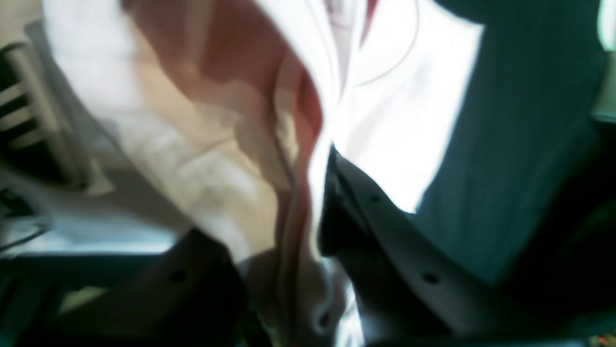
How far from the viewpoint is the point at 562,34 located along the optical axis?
35.4 centimetres

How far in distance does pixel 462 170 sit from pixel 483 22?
6.06 inches

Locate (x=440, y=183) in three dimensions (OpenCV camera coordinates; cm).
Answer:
(14.8, 1.2, 32.2)

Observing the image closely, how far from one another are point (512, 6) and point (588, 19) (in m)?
0.18

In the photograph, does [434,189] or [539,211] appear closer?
[434,189]

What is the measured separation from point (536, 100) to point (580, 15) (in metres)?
0.12

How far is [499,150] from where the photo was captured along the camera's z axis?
35.9cm

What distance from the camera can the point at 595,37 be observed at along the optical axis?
0.40 m

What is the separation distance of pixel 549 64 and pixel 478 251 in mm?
258

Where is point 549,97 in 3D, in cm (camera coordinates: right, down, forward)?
(31.8, -10.0, 37.9)

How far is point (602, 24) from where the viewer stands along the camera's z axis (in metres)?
0.40

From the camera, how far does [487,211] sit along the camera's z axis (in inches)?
15.22

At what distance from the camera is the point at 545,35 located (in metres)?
0.34

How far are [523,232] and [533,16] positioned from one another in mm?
314

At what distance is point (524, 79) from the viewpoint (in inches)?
13.50

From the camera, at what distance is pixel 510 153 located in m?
0.37

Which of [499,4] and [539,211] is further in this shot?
[539,211]

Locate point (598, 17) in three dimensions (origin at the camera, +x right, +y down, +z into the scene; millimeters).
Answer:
(392, -210, 385)

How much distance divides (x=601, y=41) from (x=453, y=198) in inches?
13.07

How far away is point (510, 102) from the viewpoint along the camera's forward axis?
341 millimetres
